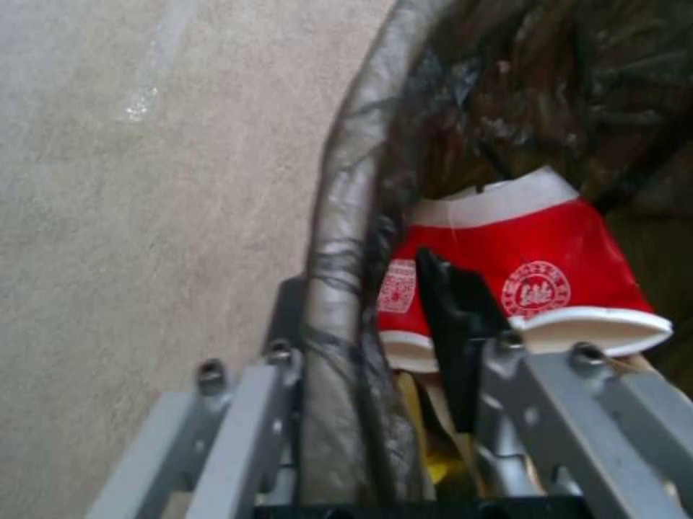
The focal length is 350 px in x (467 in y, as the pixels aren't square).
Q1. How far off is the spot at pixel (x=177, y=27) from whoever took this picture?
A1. Approximately 48.0 cm.

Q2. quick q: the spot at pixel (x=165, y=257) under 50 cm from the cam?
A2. Yes.

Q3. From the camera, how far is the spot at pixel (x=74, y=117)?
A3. Approximately 41.7 cm.

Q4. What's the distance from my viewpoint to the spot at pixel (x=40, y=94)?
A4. Approximately 42.9 cm.

